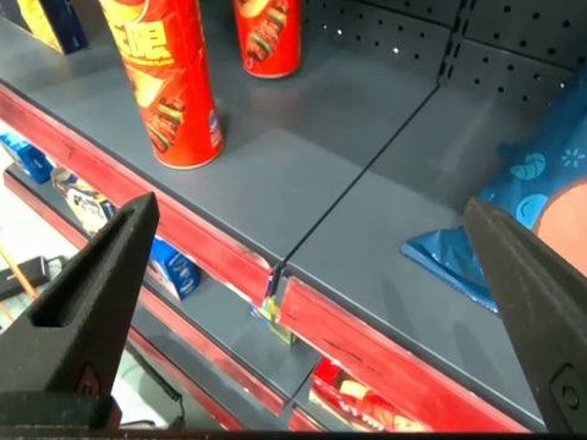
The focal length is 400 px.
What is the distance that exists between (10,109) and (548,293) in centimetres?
55.8

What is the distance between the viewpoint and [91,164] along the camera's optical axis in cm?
40.2

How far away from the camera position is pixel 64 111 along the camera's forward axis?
1.401 feet

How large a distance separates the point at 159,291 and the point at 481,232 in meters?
0.72

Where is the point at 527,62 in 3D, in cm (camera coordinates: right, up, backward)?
(22.3, 14.9, -38.4)

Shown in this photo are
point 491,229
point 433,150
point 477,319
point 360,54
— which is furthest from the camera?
point 360,54

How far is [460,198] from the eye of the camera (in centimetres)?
34.7

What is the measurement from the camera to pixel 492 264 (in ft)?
0.35

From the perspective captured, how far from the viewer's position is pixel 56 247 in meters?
1.36

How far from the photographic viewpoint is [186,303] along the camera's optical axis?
74.0cm

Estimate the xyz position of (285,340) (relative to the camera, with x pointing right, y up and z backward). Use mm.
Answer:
(-12, -203, -682)

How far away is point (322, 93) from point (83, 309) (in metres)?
0.40

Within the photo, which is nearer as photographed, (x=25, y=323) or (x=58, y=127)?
(x=25, y=323)

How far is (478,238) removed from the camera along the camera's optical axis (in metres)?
0.11

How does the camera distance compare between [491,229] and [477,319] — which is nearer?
[491,229]

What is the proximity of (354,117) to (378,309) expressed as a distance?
0.694 ft

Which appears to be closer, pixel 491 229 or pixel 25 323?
pixel 25 323

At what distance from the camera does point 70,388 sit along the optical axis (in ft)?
0.23

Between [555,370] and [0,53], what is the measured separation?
648 mm

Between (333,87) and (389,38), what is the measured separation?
0.09 m

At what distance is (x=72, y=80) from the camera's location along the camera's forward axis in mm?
464

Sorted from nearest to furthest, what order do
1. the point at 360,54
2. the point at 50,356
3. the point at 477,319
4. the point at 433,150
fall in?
the point at 50,356 < the point at 477,319 < the point at 433,150 < the point at 360,54

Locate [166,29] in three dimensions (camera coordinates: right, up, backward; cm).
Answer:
(-8.4, 12.7, -26.7)
